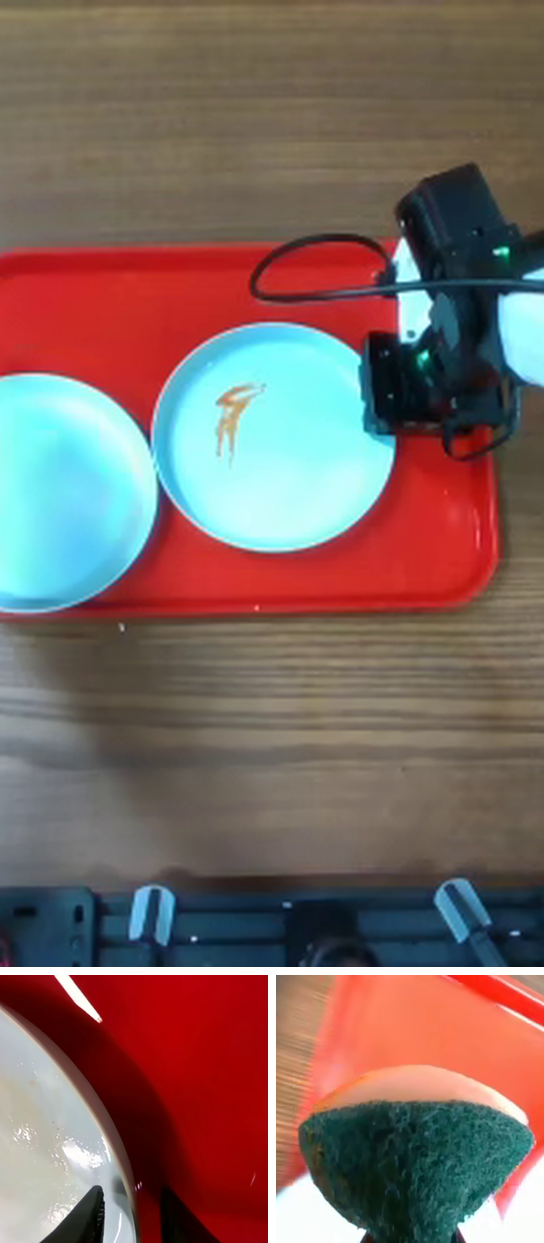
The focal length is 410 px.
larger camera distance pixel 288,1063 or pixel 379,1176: pixel 288,1063
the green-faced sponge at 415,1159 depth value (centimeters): 7.3
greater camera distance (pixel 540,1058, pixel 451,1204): pixel 540,1058
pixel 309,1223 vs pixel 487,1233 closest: pixel 309,1223
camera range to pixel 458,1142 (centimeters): 7.5
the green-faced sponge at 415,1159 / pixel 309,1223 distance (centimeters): 17.6
